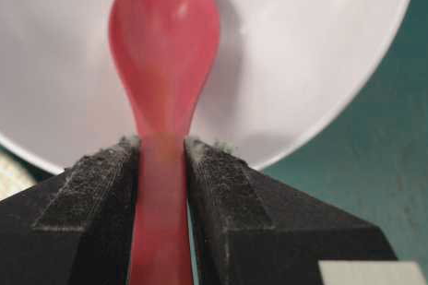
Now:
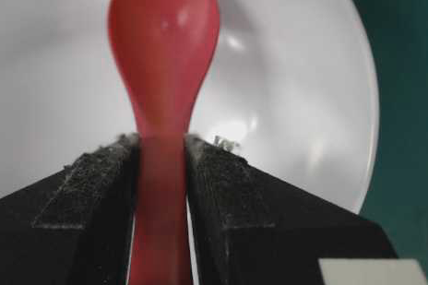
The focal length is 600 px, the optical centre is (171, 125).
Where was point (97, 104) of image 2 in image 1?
out of view
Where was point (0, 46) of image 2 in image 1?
out of view
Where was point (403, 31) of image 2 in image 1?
out of view
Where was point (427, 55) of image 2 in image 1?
out of view
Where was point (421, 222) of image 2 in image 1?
out of view
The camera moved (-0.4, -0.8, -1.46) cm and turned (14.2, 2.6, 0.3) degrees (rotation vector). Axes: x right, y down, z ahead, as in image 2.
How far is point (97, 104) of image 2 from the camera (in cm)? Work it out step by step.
In image 1: out of view, so can't triangulate
Estimated depth ~ 24.3 cm
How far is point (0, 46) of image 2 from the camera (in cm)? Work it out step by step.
In image 1: out of view, so can't triangulate
Estimated depth ~ 21.4 cm
